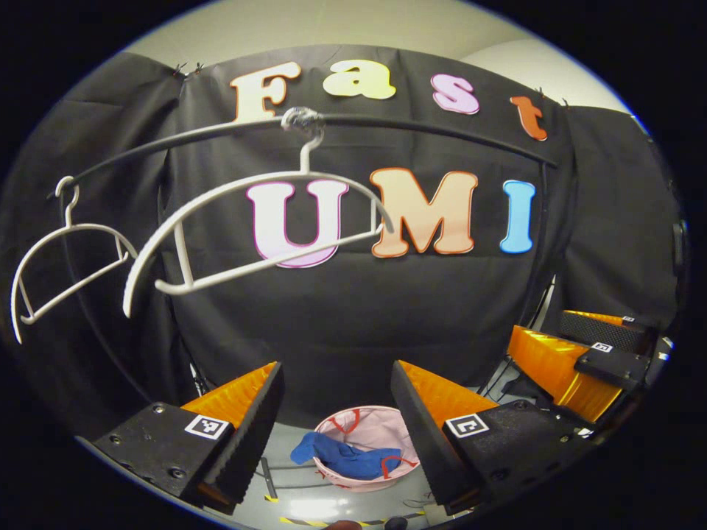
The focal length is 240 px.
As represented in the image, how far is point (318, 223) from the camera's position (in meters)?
0.51

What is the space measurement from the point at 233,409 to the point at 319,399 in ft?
2.31

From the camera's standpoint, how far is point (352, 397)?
2.080ft

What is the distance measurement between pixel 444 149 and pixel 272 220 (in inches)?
16.80

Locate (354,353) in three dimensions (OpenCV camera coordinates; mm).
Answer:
(6, 262, 574)

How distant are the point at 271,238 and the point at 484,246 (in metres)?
0.48

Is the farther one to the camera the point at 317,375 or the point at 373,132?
the point at 317,375

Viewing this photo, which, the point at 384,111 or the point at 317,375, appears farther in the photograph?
the point at 317,375

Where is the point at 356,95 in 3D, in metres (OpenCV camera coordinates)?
(0.017, -0.477, 0.438)

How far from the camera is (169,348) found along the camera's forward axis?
0.49m

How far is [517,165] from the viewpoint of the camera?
1.372 feet

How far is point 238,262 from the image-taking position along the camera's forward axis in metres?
0.50

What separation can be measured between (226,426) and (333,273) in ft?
1.59

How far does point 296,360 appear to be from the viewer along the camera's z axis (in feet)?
1.94

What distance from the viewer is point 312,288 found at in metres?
0.55

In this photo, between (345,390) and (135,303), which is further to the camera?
(345,390)

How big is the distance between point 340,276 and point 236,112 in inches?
20.81

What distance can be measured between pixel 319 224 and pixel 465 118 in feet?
1.54

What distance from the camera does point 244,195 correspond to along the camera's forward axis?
0.46m

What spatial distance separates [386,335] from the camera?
21.02 inches

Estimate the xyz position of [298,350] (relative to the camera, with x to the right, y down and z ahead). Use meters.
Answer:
(-0.145, 0.264, 0.584)
